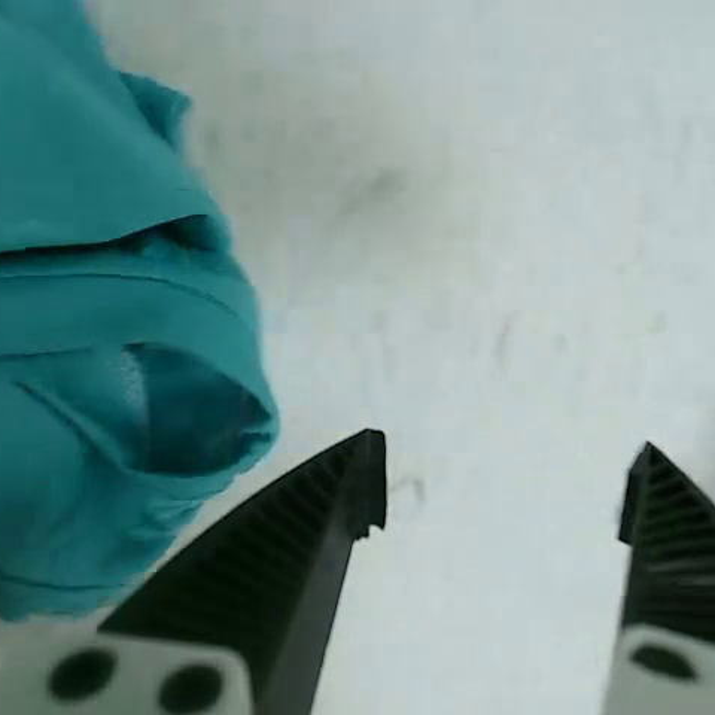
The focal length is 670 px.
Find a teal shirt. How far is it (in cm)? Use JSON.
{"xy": [66, 298], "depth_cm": 15.3}
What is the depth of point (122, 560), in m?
0.187
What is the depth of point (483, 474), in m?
0.206
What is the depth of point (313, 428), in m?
0.203
